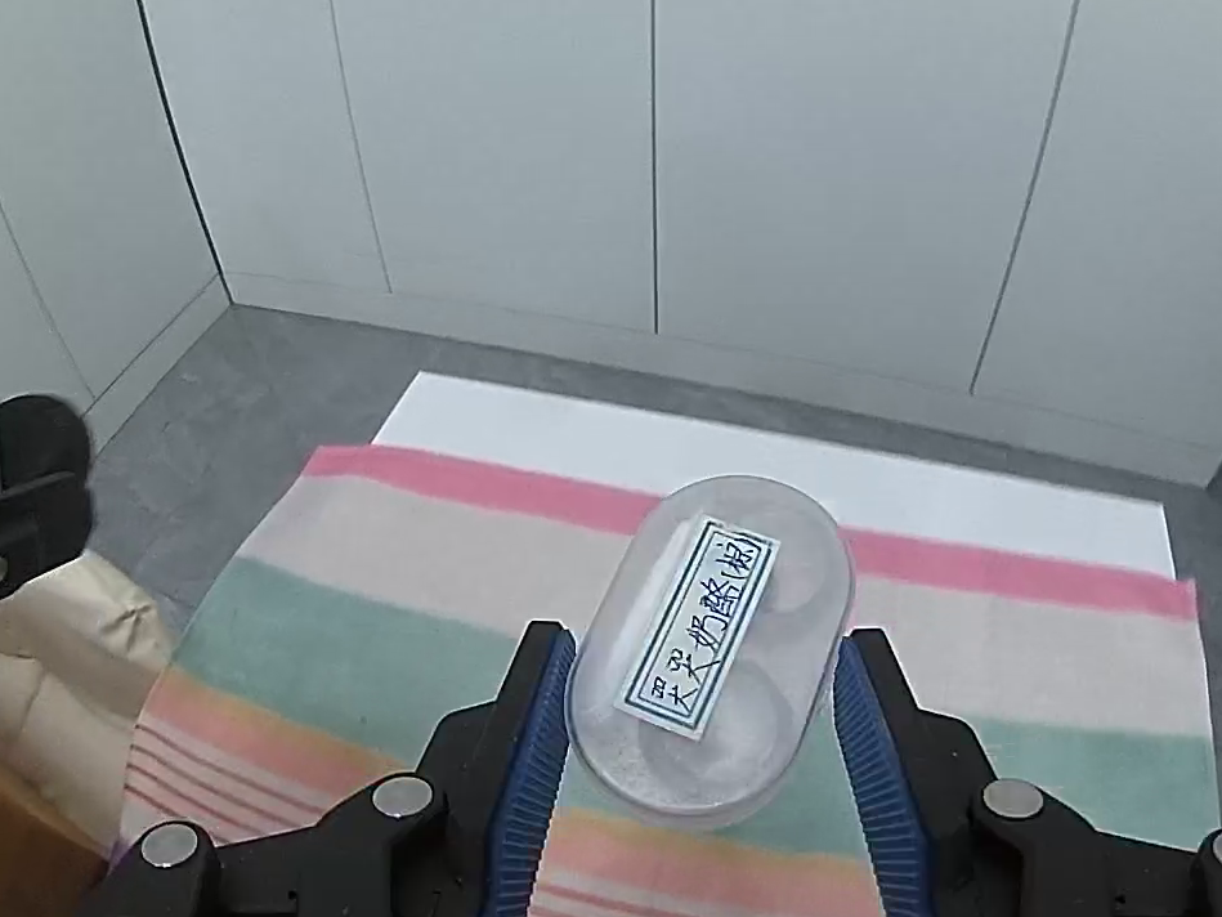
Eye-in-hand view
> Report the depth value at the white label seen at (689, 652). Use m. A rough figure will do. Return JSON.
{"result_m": 0.12}
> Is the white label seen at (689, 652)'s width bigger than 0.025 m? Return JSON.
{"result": false}
